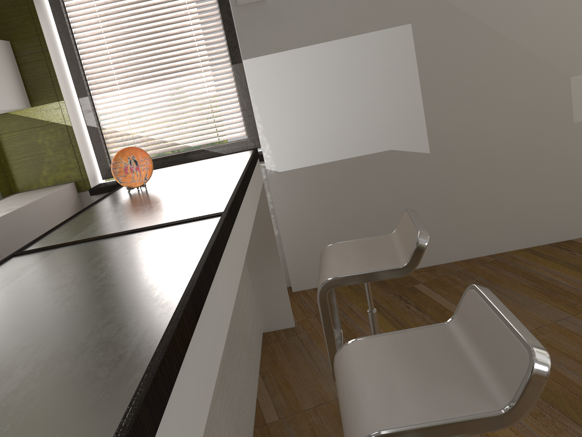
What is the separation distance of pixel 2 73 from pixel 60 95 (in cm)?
36

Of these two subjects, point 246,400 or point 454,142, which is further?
point 454,142

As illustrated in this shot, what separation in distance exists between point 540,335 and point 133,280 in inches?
87.4

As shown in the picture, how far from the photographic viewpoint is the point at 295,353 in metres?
2.84

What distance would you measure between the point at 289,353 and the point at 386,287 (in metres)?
0.93

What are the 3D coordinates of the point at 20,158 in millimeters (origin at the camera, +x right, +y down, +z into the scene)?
(-1885, -417, 3508)

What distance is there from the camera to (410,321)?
2.92m

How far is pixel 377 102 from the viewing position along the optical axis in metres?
3.32

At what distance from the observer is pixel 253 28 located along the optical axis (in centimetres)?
319

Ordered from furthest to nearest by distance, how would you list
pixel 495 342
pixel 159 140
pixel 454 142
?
1. pixel 159 140
2. pixel 454 142
3. pixel 495 342

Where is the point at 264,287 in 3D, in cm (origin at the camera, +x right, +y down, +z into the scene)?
(-16, 42, 307)

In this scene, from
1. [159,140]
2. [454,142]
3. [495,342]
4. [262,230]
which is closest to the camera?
[495,342]

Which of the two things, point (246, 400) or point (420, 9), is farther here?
point (420, 9)

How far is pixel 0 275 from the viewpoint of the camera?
4.27ft

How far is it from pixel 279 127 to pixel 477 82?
132 cm

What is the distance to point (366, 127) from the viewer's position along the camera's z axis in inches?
132

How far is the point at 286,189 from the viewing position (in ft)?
11.4

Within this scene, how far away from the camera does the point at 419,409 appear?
1.07 m

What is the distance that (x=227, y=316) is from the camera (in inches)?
46.7

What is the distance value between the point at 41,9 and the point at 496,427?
3585mm

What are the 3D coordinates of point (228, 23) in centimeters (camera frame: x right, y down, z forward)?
(-42, -133, 344)

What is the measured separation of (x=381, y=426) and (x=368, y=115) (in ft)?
8.43

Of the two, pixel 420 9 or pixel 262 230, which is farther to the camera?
pixel 420 9
